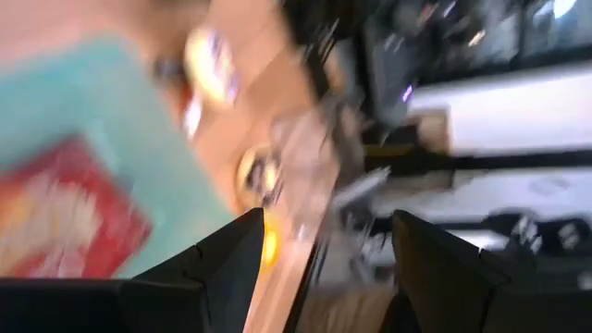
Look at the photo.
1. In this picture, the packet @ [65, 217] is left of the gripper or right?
left
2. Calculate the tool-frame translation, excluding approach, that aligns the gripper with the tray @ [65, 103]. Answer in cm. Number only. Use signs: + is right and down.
-18.9, -2.6
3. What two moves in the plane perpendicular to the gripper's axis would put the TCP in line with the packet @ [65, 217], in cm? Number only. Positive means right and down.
-18.1, 5.2
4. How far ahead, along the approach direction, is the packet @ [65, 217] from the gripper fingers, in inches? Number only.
3.7
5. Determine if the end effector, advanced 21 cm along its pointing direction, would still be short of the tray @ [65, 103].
nope
